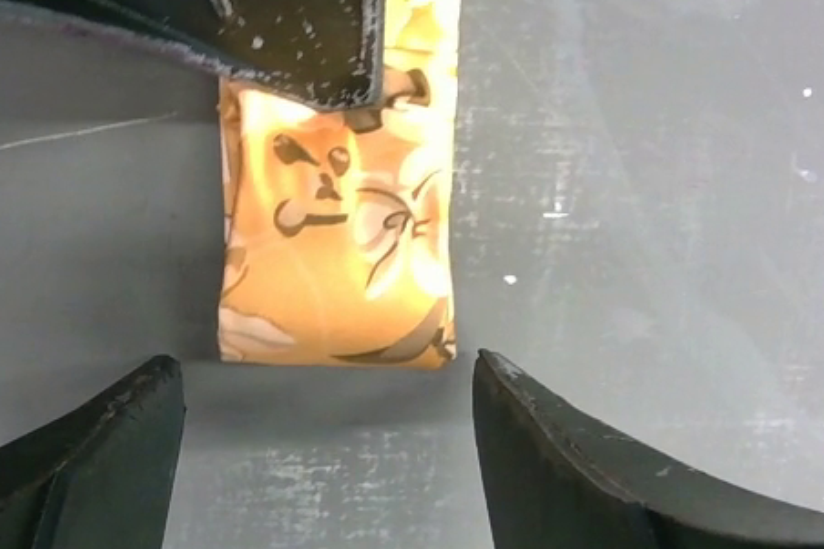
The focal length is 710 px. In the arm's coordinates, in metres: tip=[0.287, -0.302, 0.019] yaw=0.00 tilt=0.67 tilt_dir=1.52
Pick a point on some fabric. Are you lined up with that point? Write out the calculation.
Fabric: at (338, 196)
Where the gripper would land if it went straight down: (325, 366)
Offset right in the image: about 0.002 m
Offset up in the image: about 0.038 m
Image right, in the arm's axes = (cos(yaw), sin(yaw)) = (cos(0.00), sin(0.00)) = (1.000, 0.000)
Image up, in the arm's axes = (-sin(yaw), cos(yaw)) = (0.000, 1.000)
Move = offset right * image right + offset up * image up = 0.002 * (1.000, 0.000) + 0.038 * (0.000, 1.000) = (0.002, 0.038) m
Goal = tip + move = (0.287, -0.302) + (0.002, 0.038) = (0.289, -0.264) m
Distance to move = sqrt(0.002^2 + 0.038^2) = 0.038 m
Lined up (within 0.02 m)? 0.038 >= 0.02, so no
